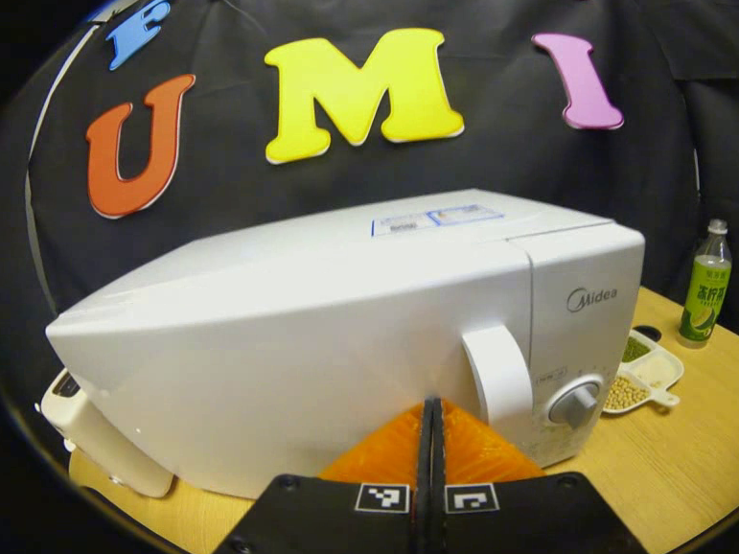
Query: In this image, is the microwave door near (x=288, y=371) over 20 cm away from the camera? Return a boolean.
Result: false
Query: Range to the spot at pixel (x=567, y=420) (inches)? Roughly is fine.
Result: approx. 5 in
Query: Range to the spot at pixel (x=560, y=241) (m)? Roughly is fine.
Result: approx. 0.11 m
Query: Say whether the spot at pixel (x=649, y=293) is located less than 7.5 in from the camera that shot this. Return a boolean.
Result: false
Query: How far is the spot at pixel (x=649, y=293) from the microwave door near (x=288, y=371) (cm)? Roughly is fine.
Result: approx. 60 cm
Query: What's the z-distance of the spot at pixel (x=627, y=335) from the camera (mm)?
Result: approx. 119 mm
